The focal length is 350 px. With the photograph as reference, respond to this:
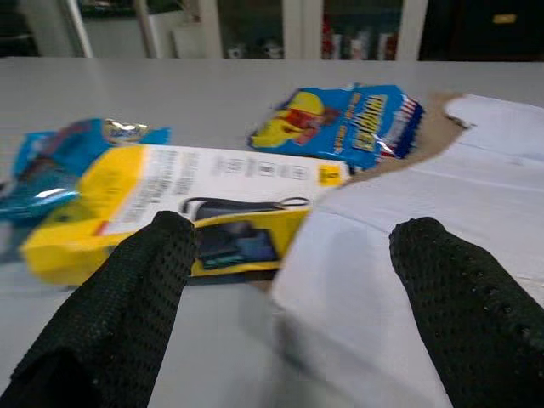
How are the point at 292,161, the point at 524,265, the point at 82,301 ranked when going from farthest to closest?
the point at 292,161 → the point at 524,265 → the point at 82,301

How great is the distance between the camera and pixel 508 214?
14.8 centimetres

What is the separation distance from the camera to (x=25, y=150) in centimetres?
27.1

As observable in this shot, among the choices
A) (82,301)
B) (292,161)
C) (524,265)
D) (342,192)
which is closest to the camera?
(82,301)

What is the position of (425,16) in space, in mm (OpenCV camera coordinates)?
(442, -527, 973)

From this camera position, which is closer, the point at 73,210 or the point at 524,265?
the point at 524,265

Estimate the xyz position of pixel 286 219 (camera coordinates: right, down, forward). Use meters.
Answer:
(0.008, 0.010, 0.175)

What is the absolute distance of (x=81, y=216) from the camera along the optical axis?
200 millimetres

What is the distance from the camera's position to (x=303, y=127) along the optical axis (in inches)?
11.77

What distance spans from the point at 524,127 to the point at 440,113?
67 mm

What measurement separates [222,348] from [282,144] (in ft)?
0.574

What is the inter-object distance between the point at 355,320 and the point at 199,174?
0.141 m

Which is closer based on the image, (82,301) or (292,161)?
(82,301)

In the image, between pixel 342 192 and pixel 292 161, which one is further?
pixel 292 161

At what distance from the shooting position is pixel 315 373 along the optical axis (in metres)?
0.149

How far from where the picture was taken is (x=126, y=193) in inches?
8.49

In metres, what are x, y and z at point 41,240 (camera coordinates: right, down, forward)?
(-0.123, 0.021, 0.183)

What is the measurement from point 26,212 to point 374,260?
202mm

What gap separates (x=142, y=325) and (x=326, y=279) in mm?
101

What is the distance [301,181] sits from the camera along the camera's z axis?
0.756 feet

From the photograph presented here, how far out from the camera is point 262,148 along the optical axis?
292 mm

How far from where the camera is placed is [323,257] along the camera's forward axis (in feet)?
0.522

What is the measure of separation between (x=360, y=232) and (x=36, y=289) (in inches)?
7.46
